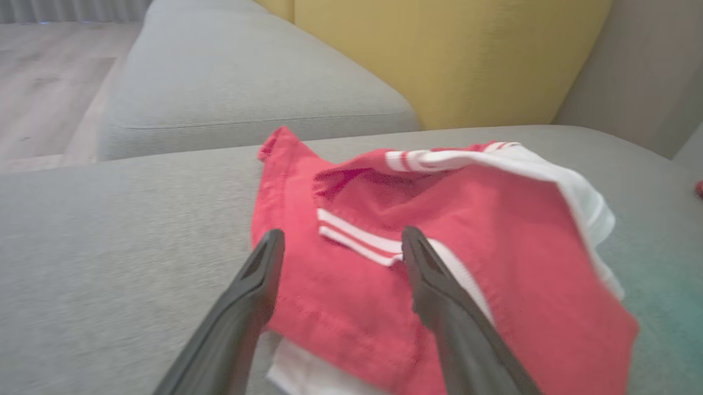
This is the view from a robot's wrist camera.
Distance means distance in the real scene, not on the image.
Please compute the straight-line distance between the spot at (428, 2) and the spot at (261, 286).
68.1 cm

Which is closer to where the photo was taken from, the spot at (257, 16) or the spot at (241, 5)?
the spot at (257, 16)

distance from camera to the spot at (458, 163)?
13.3 cm

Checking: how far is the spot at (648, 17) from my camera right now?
53.7 cm

